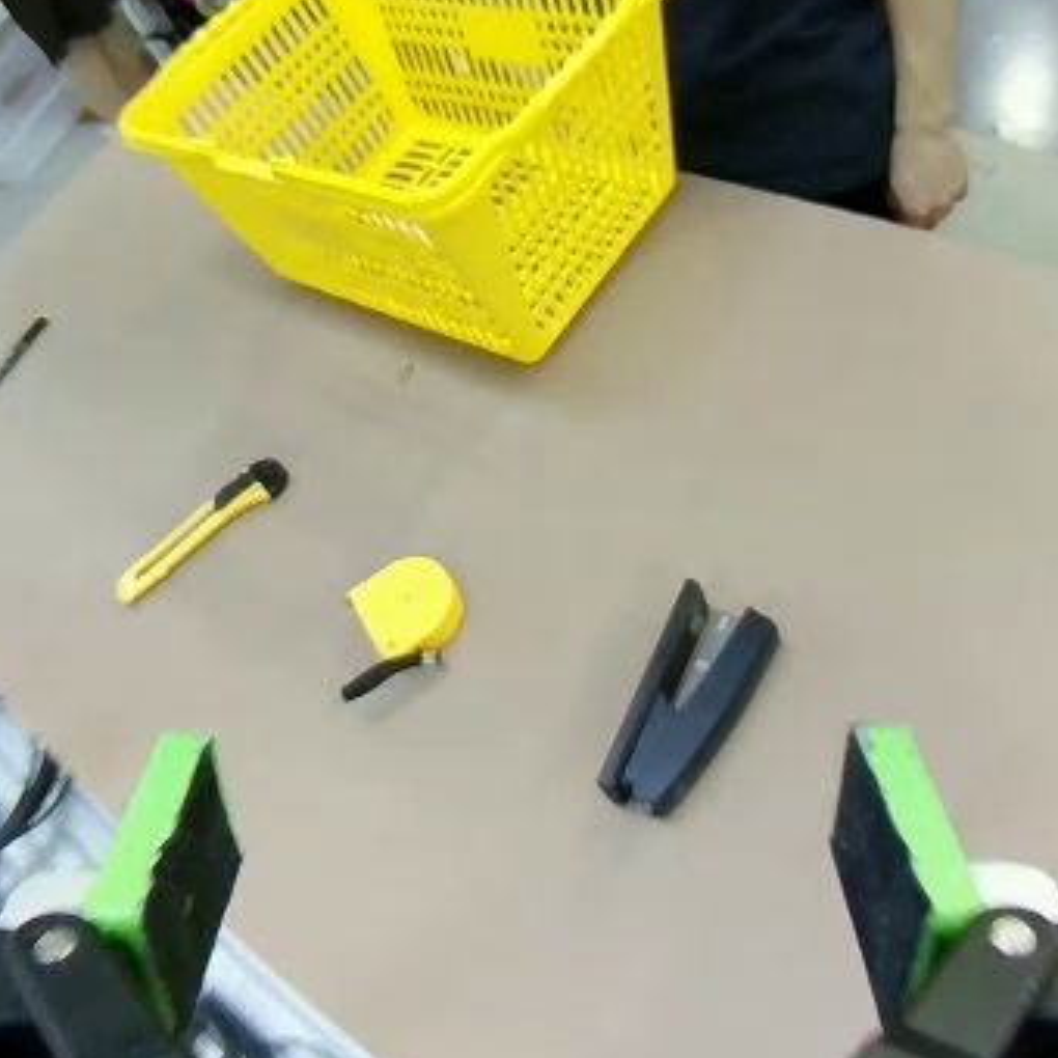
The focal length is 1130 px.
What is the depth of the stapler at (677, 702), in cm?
57.0
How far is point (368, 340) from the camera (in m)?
0.825
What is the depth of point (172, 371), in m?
0.884
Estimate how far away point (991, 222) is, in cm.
188.8
